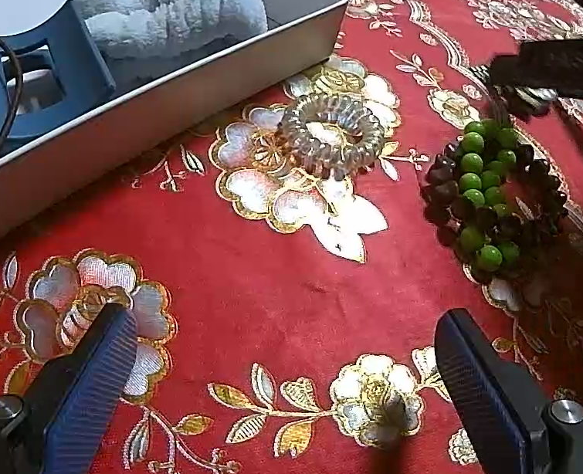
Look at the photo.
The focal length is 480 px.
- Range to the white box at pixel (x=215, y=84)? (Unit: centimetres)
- around 16.3 centimetres
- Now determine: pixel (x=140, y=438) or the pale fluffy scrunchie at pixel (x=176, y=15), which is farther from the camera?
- the pale fluffy scrunchie at pixel (x=176, y=15)
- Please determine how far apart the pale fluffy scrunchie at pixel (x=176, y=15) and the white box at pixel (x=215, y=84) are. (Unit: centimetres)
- around 3.3 centimetres
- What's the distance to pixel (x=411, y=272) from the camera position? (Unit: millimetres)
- around 158 millimetres
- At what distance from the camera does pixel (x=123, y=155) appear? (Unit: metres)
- around 0.152 metres
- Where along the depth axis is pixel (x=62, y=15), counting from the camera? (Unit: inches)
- around 6.0 inches
